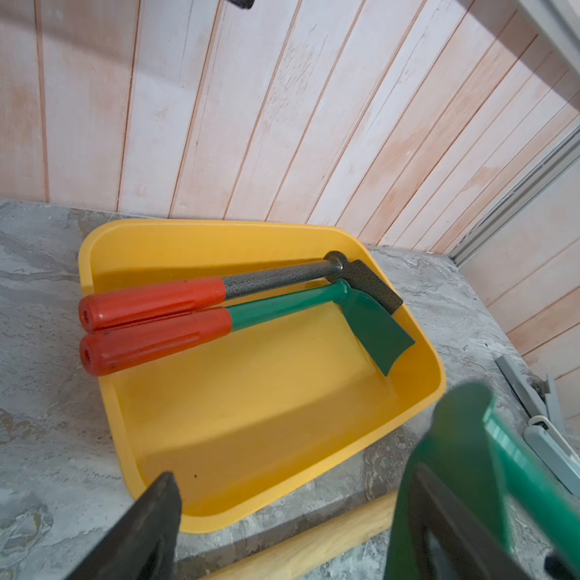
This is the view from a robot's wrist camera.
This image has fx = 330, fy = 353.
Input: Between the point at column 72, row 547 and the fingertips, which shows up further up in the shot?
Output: In the shot, the fingertips appear further up.
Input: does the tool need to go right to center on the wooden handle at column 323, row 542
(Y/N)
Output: Y
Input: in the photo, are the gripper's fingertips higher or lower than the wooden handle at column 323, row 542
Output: The gripper's fingertips are higher in the photo.
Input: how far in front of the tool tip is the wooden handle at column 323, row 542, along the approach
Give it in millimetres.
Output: The wooden handle at column 323, row 542 is 88 millimetres ahead.
